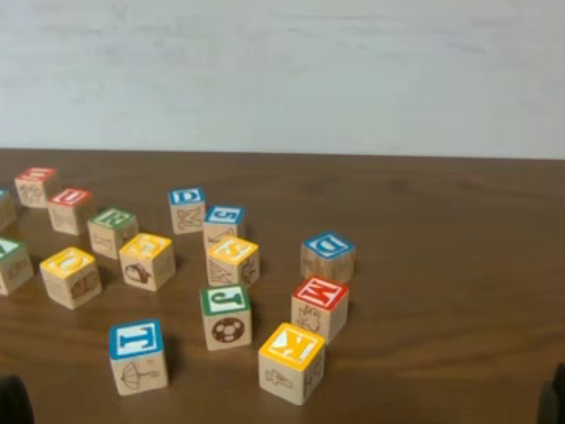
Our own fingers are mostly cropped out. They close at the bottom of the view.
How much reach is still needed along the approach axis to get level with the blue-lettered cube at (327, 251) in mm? 270
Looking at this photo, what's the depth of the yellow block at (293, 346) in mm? 297
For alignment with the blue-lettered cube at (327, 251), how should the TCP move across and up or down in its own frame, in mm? right by 34 / down by 99
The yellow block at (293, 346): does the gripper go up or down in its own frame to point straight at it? down
